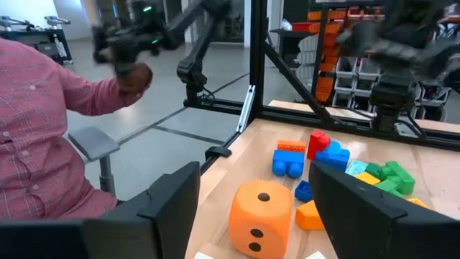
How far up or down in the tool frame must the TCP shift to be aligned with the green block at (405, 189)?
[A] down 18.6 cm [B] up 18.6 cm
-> A
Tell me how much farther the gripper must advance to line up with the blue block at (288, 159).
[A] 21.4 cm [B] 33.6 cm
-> B
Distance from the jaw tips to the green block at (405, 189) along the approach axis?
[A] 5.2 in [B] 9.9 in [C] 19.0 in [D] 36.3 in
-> B
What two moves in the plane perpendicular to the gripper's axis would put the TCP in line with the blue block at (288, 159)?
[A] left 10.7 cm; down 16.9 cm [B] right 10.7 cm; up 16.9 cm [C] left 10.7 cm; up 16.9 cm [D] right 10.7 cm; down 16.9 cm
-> D
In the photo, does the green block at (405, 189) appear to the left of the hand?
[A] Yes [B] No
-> B
